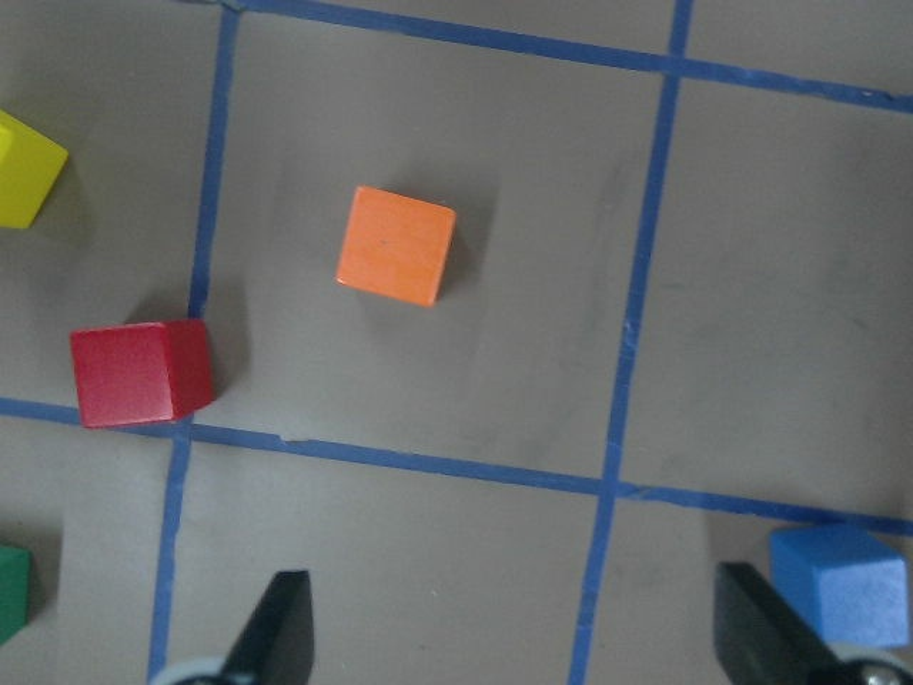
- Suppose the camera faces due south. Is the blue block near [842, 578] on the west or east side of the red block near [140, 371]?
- West.
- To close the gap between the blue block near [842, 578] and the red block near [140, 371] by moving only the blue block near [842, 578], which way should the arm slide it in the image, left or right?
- Left.
